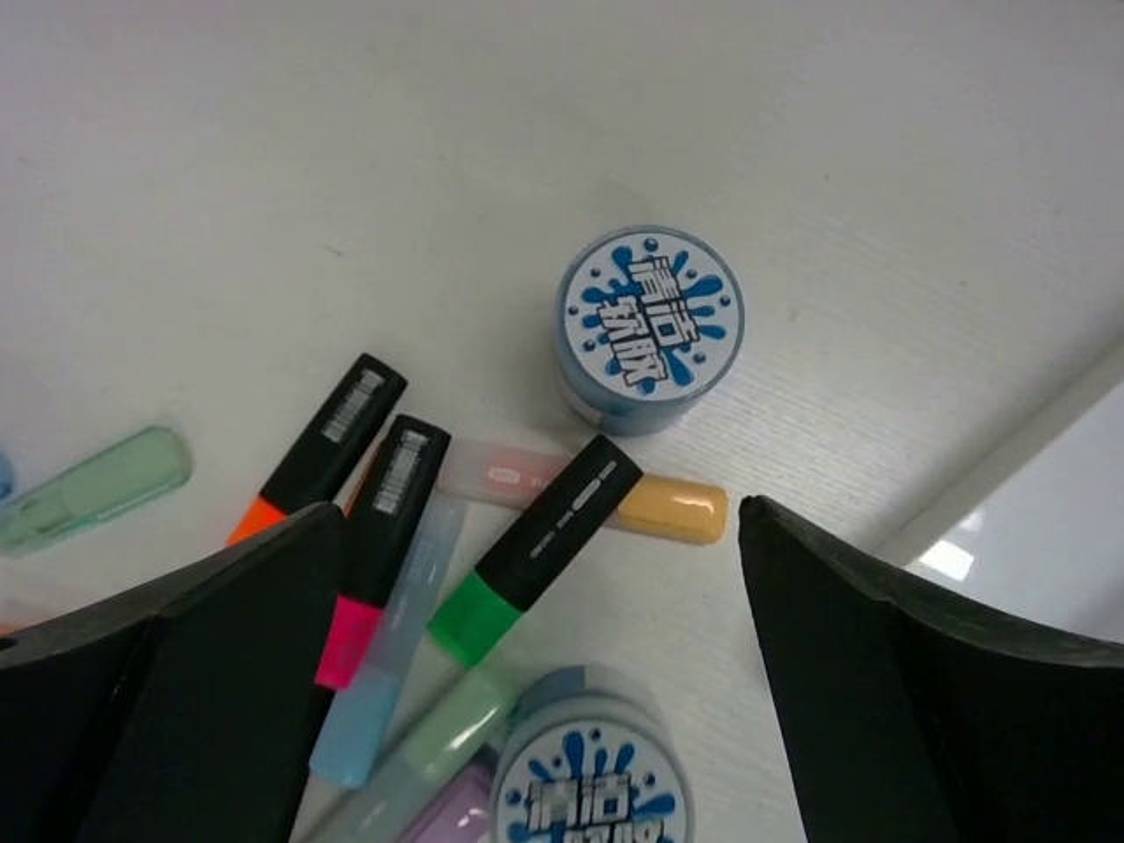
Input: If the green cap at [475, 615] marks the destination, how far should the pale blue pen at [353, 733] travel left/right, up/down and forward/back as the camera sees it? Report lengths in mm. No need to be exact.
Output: Right by 46 mm, up by 44 mm, forward by 5 mm.
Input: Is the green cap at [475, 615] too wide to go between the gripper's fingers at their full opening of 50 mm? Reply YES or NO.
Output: NO.
